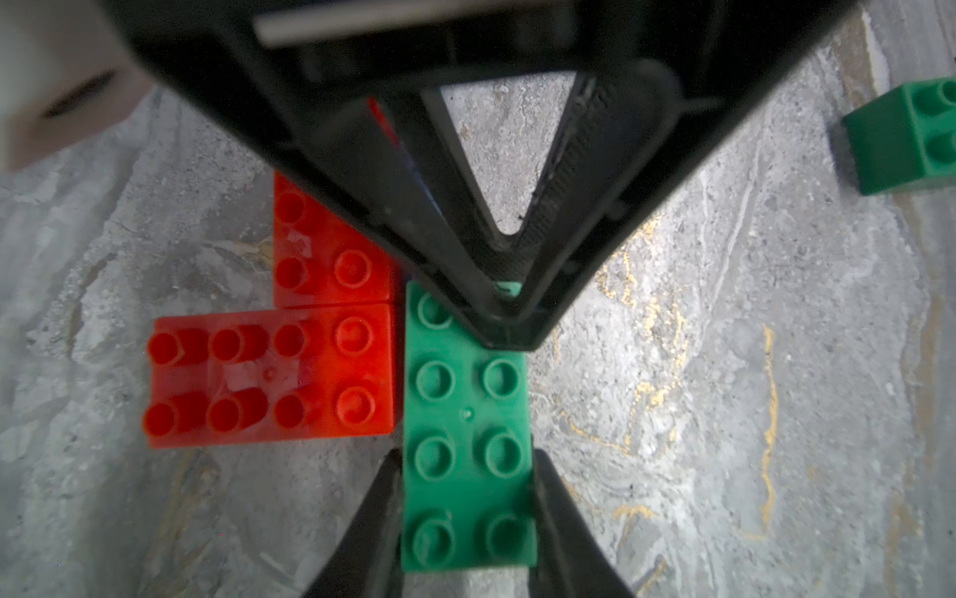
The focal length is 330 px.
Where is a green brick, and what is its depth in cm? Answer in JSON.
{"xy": [469, 522], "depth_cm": 7.6}
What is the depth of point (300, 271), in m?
0.080
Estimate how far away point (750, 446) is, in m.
0.113
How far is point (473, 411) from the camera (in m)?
0.080
